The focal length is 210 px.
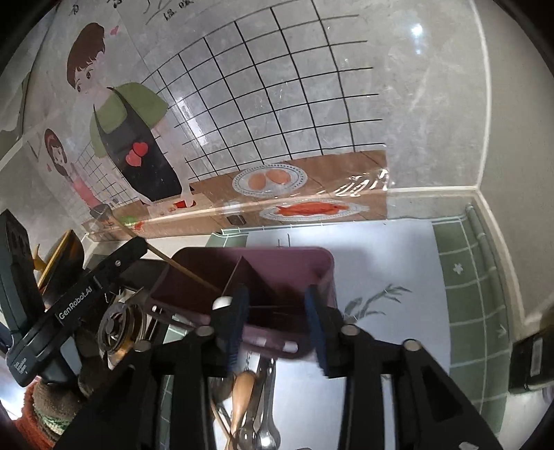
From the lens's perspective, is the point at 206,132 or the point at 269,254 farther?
the point at 206,132

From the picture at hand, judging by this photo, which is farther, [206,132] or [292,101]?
[206,132]

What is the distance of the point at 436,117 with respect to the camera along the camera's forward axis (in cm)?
16.0

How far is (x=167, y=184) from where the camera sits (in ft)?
1.17

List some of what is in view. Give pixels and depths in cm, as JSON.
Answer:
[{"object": "wooden spoon", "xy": [242, 391], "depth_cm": 19.9}, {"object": "maroon holder", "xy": [277, 267], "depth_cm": 20.7}, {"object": "white mat", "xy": [381, 277], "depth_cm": 23.9}]

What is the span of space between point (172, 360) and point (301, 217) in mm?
283

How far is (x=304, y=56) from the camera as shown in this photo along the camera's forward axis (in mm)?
157

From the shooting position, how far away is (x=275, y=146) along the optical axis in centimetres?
25.5

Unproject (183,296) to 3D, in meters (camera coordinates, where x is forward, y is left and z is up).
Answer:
(0.229, 0.110, -0.073)

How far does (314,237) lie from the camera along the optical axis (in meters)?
0.32

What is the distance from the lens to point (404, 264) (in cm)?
23.5

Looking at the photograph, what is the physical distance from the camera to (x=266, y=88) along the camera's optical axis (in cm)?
19.5

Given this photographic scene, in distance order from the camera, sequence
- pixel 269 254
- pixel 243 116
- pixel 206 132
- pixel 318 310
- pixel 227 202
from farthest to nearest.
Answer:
pixel 227 202 → pixel 206 132 → pixel 243 116 → pixel 269 254 → pixel 318 310

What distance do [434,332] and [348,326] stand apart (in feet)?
0.59

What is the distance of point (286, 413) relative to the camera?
0.17 m

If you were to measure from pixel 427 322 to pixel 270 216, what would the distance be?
0.27 meters

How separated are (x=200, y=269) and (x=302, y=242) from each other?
0.15m

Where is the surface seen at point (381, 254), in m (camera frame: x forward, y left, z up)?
(0.258, -0.140, -0.026)
